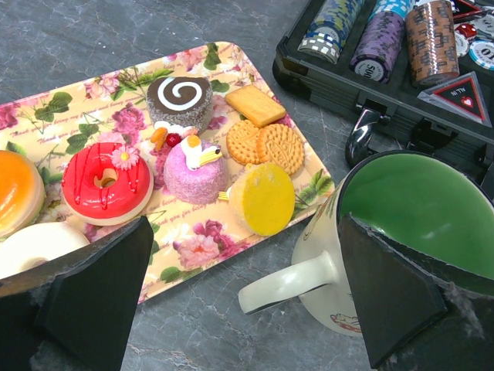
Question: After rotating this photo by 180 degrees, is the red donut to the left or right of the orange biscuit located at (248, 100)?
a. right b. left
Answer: a.

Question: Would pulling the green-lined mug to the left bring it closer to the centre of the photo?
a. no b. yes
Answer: b.

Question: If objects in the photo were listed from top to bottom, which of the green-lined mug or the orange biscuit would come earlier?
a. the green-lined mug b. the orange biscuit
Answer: b.

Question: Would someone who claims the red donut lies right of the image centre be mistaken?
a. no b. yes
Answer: b.

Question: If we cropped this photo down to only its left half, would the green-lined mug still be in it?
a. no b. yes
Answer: a.

